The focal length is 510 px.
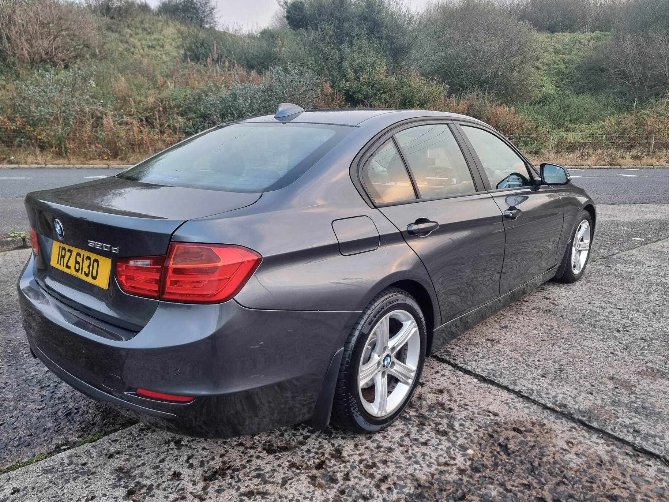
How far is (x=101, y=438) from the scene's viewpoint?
2302 mm

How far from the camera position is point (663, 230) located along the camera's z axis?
286 inches

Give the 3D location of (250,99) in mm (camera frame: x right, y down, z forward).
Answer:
(-2927, -5271, 17866)

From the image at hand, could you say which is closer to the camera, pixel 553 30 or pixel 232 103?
pixel 232 103

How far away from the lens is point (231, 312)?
175cm

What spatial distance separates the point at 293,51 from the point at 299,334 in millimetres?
23983

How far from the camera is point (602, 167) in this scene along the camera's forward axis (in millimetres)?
19303

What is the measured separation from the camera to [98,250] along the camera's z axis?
6.31ft

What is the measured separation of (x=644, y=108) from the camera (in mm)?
31067

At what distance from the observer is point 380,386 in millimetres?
2343

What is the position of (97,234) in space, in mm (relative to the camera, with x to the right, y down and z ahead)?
(-882, -60, 1910)

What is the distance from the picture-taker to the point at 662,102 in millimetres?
30376

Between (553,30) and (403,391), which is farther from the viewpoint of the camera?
(553,30)

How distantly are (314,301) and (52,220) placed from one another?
1.16m

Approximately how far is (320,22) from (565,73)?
21963 millimetres

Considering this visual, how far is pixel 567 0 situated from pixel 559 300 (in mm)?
52809

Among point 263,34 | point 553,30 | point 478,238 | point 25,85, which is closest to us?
point 478,238

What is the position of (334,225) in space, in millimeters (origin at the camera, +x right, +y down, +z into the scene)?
(1, -101, 2081)

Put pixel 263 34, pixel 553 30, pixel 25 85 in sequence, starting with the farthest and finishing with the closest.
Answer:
pixel 553 30, pixel 263 34, pixel 25 85

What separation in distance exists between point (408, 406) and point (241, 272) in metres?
1.29

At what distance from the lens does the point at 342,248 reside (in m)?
2.08

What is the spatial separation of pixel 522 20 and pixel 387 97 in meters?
34.1

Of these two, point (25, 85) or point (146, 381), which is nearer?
point (146, 381)
